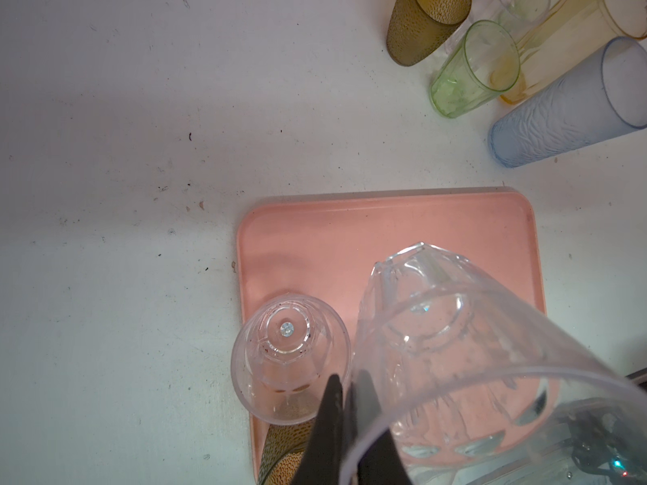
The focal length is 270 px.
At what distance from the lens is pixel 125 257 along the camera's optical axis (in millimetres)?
264

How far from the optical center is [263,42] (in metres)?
0.300

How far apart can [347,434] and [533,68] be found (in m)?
0.417

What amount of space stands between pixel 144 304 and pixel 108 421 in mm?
94

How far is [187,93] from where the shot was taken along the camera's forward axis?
282mm

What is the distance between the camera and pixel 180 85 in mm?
281

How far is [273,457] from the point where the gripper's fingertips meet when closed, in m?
0.136

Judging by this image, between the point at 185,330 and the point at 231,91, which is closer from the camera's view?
the point at 185,330

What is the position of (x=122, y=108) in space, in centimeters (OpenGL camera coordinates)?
(-18.6, 11.7, -27.0)

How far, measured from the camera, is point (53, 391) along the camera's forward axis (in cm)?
24.9

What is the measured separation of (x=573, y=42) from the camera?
25.5 centimetres

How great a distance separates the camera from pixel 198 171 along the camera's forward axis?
0.279m

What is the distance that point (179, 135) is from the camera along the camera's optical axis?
0.278 metres

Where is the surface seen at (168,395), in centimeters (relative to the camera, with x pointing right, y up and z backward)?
(-13.9, -13.0, -26.4)

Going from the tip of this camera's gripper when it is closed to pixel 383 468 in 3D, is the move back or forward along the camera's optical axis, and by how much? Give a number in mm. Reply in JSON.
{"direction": "back", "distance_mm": 38}

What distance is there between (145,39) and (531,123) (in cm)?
41.1

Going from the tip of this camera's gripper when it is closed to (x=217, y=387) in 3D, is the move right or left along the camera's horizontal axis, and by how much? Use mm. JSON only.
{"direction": "left", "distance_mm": 107}

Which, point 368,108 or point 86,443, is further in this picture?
point 368,108

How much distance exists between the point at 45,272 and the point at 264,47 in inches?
11.15

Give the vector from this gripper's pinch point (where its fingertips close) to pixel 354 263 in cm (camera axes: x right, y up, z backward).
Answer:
(2.7, 2.8, -20.7)

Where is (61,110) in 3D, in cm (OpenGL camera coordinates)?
(-23.0, 10.9, -26.1)

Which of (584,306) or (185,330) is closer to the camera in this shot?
(185,330)

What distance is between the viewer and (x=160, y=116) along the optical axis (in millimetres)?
276

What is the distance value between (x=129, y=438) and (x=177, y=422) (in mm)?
38

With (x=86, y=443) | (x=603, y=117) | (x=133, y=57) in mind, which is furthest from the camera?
(x=133, y=57)

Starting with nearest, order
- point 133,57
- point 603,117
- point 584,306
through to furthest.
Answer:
point 603,117, point 133,57, point 584,306

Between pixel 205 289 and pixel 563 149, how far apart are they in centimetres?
40.4
